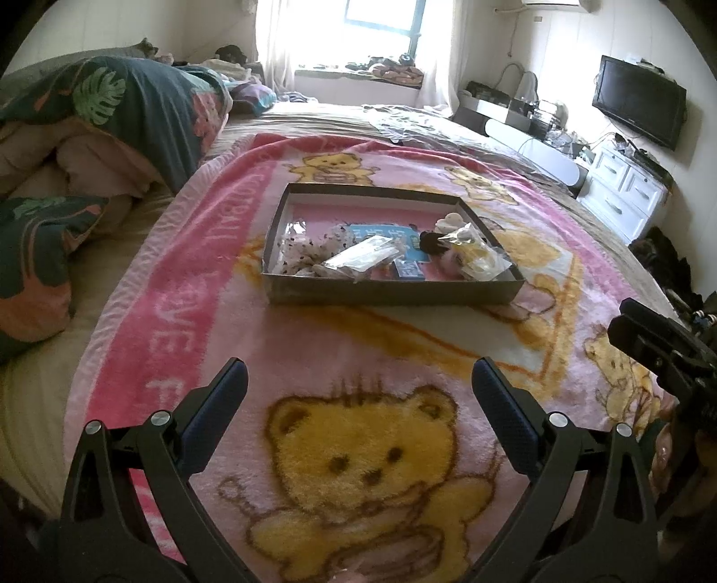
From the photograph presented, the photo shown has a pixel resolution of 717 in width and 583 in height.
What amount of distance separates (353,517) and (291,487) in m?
0.05

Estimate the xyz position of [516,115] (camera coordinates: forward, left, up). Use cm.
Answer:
(175.9, -137.2, 147.8)

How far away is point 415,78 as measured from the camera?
2.24 meters

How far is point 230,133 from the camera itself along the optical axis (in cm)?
78.8

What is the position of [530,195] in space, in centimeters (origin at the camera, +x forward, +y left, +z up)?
(66.5, -50.4, 26.4)

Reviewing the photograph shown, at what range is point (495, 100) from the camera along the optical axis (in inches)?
85.58

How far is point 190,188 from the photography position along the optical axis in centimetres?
39.0

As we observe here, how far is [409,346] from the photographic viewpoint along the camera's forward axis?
25.4 cm

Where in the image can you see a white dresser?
(628,193)

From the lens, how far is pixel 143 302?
245 mm

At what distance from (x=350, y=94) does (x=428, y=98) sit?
81.3 centimetres

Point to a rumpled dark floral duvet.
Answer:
(112, 117)

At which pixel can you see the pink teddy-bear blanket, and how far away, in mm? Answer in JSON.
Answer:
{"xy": [359, 359], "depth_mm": 237}

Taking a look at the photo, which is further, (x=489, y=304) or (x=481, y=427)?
(x=489, y=304)

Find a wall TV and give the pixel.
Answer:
(639, 101)

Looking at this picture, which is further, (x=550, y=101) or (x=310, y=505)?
(x=550, y=101)

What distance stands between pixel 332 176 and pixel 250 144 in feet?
0.85

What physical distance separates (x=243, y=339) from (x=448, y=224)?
1.038ft

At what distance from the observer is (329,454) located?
169 millimetres

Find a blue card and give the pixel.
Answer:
[381,230]

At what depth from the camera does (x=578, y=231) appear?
56.1cm

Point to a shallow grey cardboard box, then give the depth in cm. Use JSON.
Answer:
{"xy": [395, 294], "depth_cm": 27.8}

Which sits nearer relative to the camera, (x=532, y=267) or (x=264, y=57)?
(x=532, y=267)
